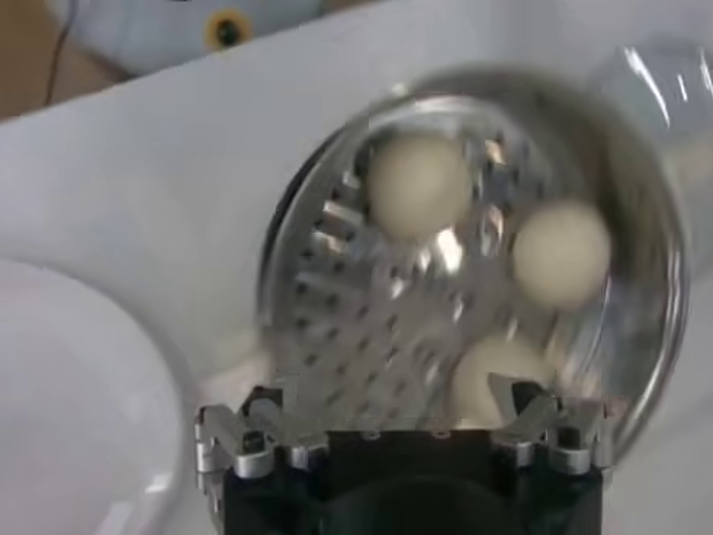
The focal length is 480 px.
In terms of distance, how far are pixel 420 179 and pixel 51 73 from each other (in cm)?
110.1

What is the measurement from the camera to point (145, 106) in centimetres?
43.9

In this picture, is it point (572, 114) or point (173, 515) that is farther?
point (173, 515)

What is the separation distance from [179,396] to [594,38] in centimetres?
58.4

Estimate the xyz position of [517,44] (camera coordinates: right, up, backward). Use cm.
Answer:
(17.4, 24.0, -51.1)

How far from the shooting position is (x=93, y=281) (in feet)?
1.450

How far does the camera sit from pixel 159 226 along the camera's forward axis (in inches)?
17.72

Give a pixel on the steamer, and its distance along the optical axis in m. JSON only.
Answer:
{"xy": [341, 276], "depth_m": 0.343}

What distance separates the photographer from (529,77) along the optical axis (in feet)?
0.942

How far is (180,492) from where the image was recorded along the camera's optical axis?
475 mm

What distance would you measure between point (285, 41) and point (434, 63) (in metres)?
0.153

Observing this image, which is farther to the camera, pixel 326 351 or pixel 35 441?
pixel 35 441

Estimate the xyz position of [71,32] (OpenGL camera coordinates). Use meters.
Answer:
(-0.528, 0.435, -0.907)

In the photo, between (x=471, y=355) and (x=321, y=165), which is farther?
(x=471, y=355)

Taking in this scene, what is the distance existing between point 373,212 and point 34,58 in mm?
1090

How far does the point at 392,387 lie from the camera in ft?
1.176

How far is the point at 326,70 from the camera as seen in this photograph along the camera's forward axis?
471 mm

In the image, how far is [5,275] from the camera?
0.417m
